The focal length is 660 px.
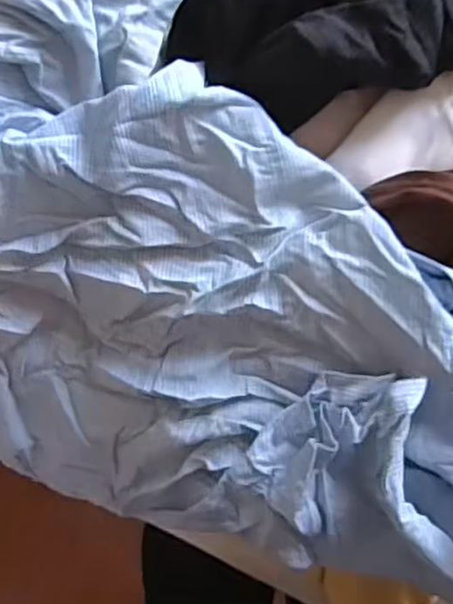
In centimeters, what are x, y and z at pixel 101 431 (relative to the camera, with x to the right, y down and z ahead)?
(-10.9, 11.0, 58.9)

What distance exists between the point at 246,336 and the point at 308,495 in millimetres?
125

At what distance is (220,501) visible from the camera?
1.755 feet

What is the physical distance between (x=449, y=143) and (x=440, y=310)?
0.131 metres

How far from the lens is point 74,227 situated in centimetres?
50.9

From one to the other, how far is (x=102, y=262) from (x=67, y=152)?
96 millimetres

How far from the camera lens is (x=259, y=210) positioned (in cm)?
49.2

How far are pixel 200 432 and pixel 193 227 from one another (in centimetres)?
16.1

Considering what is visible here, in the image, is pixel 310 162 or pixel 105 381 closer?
pixel 310 162

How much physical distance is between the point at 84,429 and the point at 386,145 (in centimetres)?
35.2

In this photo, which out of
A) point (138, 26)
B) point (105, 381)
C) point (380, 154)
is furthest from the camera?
point (105, 381)

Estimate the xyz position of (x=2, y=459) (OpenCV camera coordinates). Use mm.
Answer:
(-214, 147, 648)

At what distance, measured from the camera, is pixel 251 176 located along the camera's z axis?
0.486 meters

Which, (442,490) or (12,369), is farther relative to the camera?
(12,369)

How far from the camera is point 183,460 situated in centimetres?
56.0

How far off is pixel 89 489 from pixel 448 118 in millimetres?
462

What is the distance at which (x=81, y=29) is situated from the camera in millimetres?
464

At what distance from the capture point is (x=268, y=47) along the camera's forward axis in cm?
48.8

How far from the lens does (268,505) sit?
0.517 m

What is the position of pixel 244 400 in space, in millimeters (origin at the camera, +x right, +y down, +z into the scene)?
(13, 75, 531)

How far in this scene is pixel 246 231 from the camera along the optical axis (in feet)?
1.632

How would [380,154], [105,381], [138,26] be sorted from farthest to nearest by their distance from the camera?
[105,381] > [380,154] > [138,26]

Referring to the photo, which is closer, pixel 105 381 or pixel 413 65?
pixel 413 65
